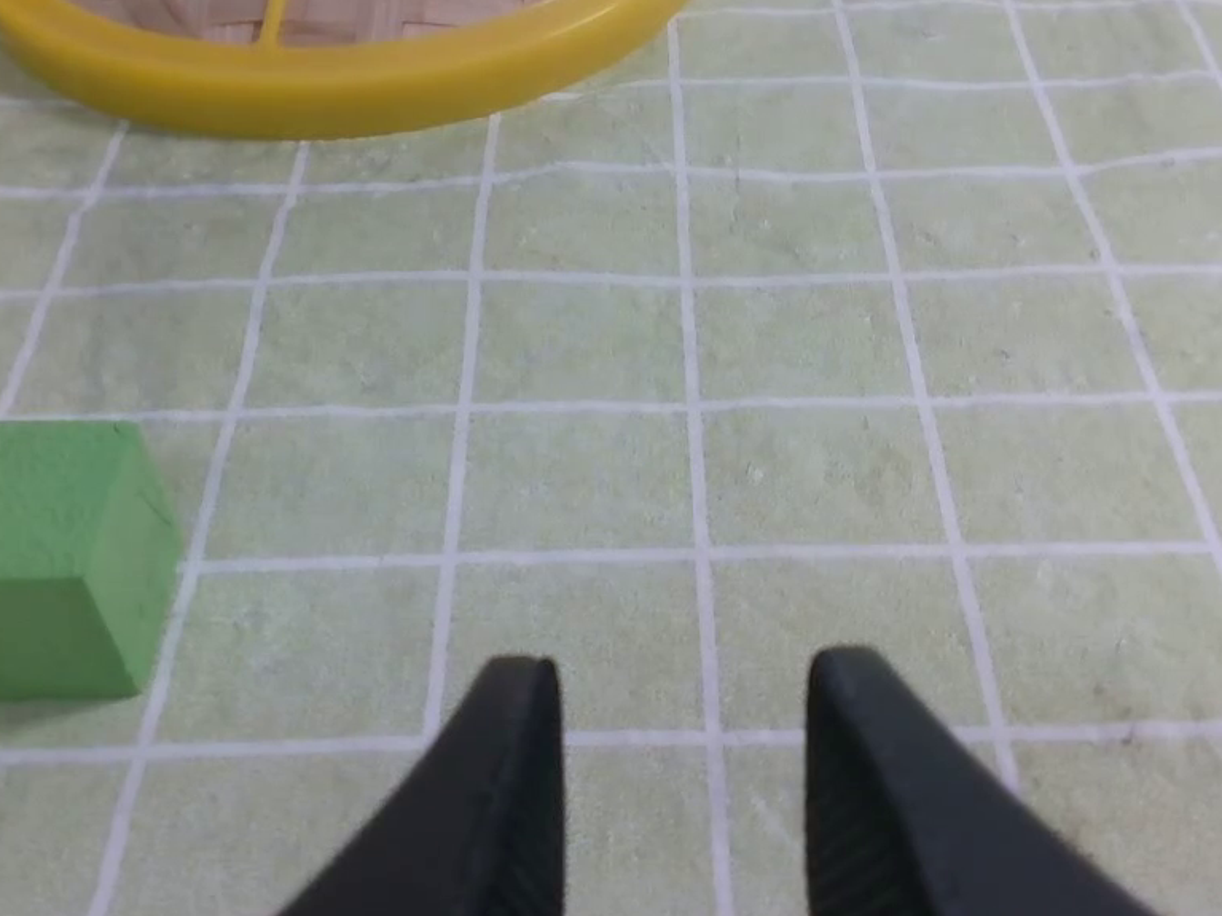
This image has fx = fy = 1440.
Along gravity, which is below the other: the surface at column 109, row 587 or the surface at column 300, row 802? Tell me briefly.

The surface at column 300, row 802 is lower.

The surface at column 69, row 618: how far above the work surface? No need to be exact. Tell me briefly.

It's 23 mm up.

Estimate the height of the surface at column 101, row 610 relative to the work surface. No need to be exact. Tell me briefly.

It's 24 mm up.

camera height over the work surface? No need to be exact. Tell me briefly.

The camera is at 215 mm.

